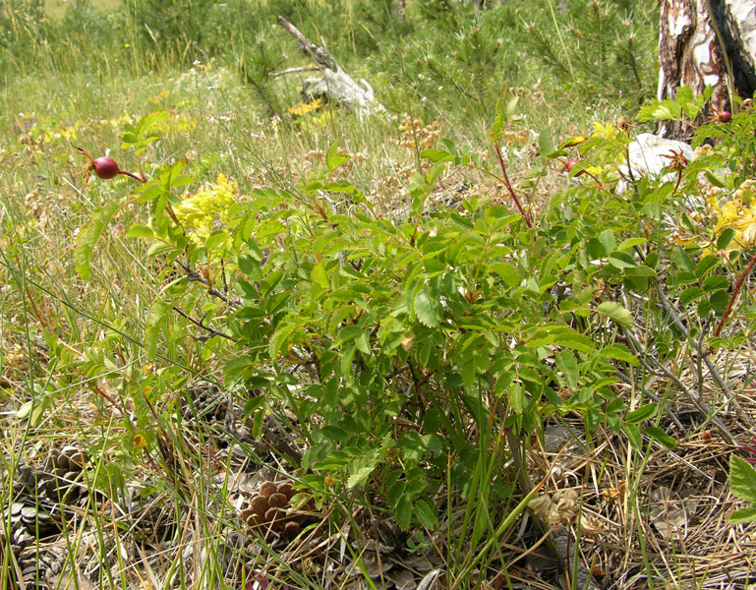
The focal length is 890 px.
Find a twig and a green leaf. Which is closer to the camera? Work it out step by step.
Twig: at (701, 353), depth ≈ 68.0 cm
Green leaf: at (91, 239), depth ≈ 59.0 cm
Comparison: 59.0 < 68.0
Closer: green leaf
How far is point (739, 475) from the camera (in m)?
0.578
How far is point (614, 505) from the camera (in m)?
0.697
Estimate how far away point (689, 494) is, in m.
0.706
